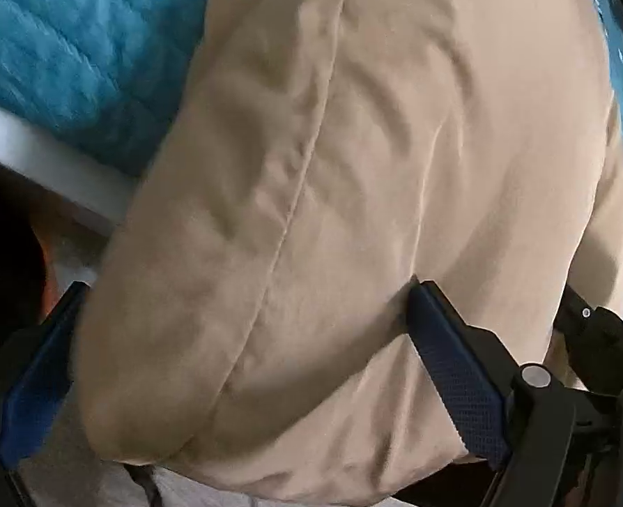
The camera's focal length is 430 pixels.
**Question:** From this vantage point, how far off is the spot at pixel (58, 65)?
**Answer:** Maybe 0.082 m.

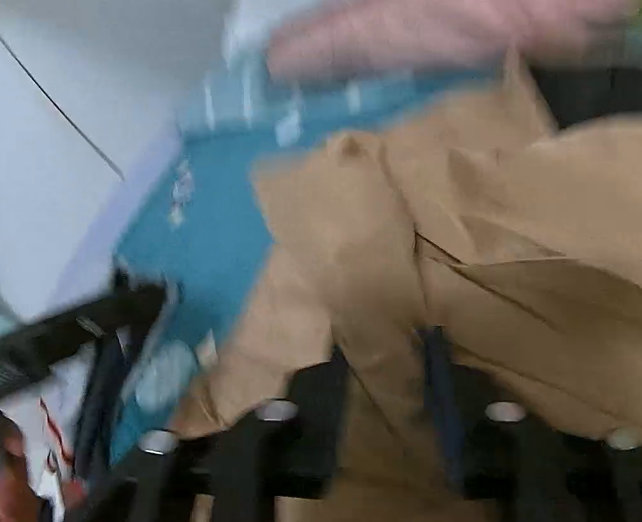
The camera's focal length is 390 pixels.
**Question:** From this vantage point, how far off is the spot at pixel (492, 4)?
**Answer:** Maybe 0.271 m.

